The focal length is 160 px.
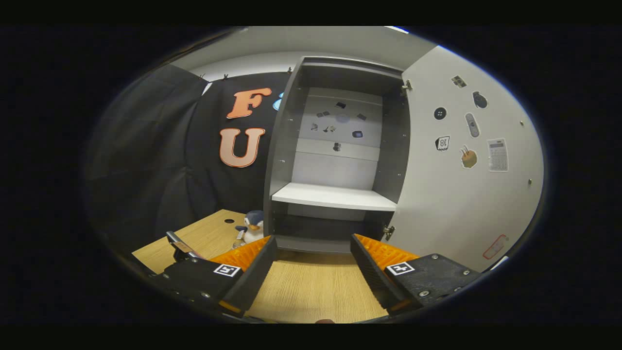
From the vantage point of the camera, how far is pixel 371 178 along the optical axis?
698mm

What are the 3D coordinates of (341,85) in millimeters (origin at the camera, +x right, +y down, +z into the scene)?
(143, -524, 632)

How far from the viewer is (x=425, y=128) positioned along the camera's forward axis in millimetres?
296

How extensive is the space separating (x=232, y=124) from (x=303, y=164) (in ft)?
1.796

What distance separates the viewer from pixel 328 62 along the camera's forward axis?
1.411 ft

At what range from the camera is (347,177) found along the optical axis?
704mm

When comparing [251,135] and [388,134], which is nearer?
[388,134]

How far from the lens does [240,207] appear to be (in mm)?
881

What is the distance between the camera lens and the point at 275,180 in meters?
0.430

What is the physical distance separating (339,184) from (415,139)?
0.424 m

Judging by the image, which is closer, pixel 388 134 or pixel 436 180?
pixel 436 180

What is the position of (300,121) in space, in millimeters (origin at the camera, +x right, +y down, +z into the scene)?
(-55, -295, 662)

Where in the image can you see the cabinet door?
(467,195)

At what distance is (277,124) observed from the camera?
1.219 ft

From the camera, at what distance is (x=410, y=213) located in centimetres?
33.2

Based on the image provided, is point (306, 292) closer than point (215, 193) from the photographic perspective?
Yes

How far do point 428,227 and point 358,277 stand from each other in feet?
0.963

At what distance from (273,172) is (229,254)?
0.321 m
